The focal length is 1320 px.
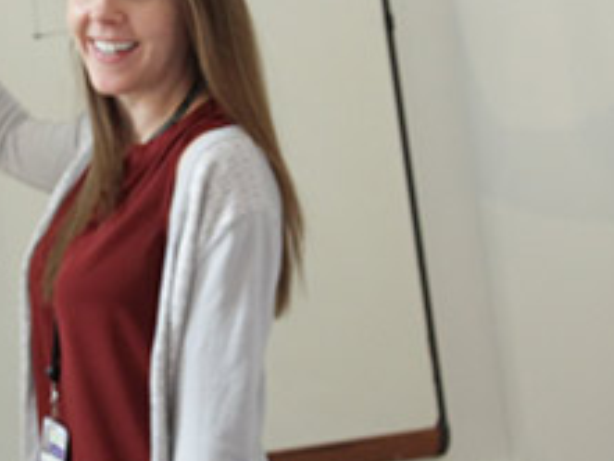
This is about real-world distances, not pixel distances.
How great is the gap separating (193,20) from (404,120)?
3.03ft

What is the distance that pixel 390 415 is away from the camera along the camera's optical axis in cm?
237

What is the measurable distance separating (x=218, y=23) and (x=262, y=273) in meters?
0.32

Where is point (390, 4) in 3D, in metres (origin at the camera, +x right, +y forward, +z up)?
(0.15, 2.46, 0.42)

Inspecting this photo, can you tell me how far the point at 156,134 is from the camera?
5.24ft

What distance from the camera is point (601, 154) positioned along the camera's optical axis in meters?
2.35

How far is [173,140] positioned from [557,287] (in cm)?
108

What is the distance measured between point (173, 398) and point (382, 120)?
3.48 ft

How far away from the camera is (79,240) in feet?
5.19

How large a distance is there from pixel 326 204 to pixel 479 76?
41 centimetres

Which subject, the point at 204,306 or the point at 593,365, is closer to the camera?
the point at 204,306

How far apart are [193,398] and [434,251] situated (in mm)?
1124

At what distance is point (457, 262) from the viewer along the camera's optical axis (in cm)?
251

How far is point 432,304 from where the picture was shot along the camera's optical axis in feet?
8.05

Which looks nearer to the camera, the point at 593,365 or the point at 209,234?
the point at 209,234

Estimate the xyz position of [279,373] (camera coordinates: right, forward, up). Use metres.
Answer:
(-0.05, 2.25, -0.24)

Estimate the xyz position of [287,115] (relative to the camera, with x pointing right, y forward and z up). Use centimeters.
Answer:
(-4, 231, 20)

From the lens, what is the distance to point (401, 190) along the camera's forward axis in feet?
7.92

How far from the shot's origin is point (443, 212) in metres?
2.50

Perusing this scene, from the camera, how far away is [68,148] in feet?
6.06
